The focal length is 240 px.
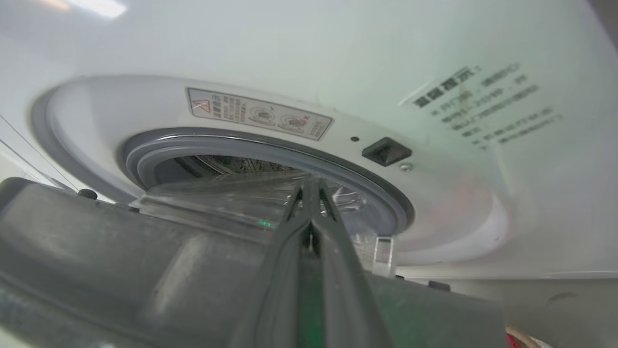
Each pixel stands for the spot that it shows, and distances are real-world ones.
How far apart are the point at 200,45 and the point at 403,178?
160 millimetres

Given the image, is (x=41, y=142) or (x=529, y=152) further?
(x=41, y=142)

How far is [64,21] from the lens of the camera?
8.4cm

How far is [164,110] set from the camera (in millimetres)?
154

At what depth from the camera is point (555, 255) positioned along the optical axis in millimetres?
266

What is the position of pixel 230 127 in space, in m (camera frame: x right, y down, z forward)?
(-0.053, -0.032, 0.164)

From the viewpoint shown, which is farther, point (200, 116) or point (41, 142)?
point (41, 142)

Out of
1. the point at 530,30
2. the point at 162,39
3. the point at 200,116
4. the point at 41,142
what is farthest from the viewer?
the point at 41,142

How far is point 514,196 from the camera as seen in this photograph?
0.508 ft

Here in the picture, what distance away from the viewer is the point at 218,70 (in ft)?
0.315

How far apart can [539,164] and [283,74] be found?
135 millimetres

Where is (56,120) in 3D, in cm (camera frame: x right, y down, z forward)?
(-19.2, -4.0, 17.4)

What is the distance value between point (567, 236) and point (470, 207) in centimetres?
9.9

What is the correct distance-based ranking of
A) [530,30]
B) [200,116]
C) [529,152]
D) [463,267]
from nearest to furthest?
1. [530,30]
2. [529,152]
3. [200,116]
4. [463,267]

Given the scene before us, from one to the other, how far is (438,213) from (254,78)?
0.206 m

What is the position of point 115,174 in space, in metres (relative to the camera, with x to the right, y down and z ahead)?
(-0.219, 0.000, 0.267)

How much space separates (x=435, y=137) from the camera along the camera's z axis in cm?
11.3

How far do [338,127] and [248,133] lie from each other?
64mm

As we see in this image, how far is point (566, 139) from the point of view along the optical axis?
0.101 meters

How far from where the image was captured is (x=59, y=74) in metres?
0.111

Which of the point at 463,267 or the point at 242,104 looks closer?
the point at 242,104

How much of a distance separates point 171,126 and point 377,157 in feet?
0.484

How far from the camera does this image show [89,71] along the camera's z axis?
107 mm
